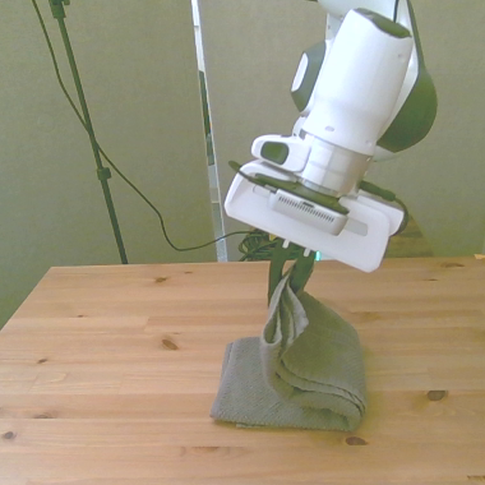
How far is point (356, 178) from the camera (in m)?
0.56
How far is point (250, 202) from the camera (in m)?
0.60
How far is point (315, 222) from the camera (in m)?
0.59
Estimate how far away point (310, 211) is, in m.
0.59
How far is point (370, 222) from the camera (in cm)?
57.7
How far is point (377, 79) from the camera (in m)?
0.50
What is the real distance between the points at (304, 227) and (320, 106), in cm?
13.5
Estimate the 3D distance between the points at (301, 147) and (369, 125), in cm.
7.4
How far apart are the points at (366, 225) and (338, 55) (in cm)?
18.1
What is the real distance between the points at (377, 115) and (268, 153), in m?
0.12
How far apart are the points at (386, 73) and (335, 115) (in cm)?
6.3
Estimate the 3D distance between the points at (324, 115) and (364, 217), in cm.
12.1
